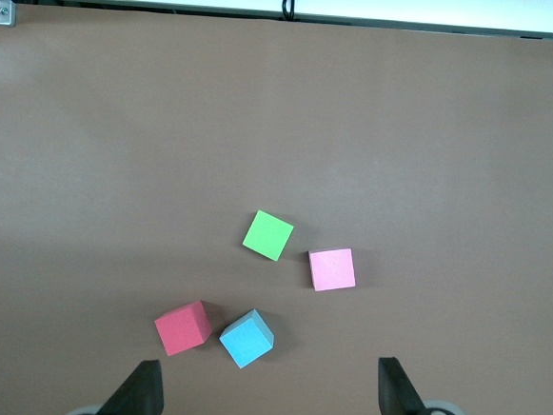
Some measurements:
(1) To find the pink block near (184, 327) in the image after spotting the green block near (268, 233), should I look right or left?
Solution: left
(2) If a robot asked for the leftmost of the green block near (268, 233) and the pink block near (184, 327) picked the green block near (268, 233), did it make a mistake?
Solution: yes
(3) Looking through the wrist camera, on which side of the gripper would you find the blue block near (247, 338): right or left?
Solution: left
